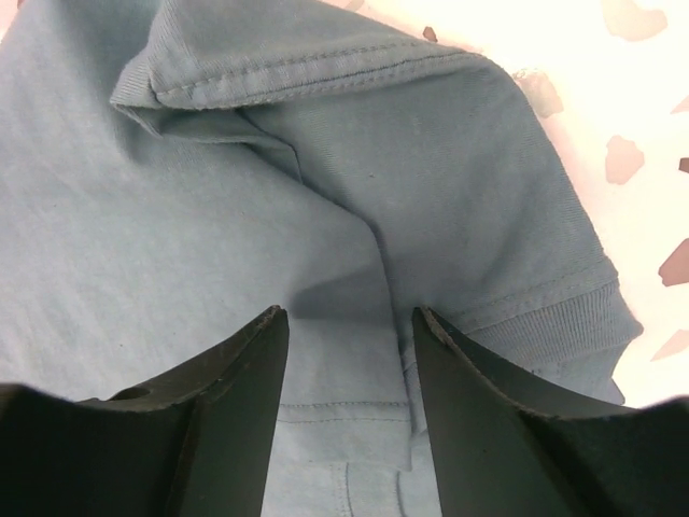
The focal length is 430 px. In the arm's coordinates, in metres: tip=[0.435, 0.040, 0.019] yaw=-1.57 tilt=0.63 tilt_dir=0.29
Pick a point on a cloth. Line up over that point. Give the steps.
Cloth: pixel (216, 161)
Spot straight below the gripper: (349, 316)
Offset right in the picture ~ -0.035 m
Offset up in the picture ~ 0.053 m
Picture right, in the arm's axes = (cos(yaw), sin(yaw)) = (cos(-1.57), sin(-1.57)) = (0.001, -1.000)
Picture up, in the arm's axes = (-sin(yaw), cos(yaw)) = (1.000, 0.001)
Move = offset right * picture right + offset up * picture up = -0.035 * (0.001, -1.000) + 0.053 * (1.000, 0.001) = (0.053, 0.035) m
New position = tip + move = (0.435, 0.040) + (0.053, 0.035) = (0.488, 0.075) m
Distance to move = sqrt(0.053**2 + 0.035**2) = 0.064 m
Lined up before the move (within 0.02 m)? 0.064 >= 0.02, so no
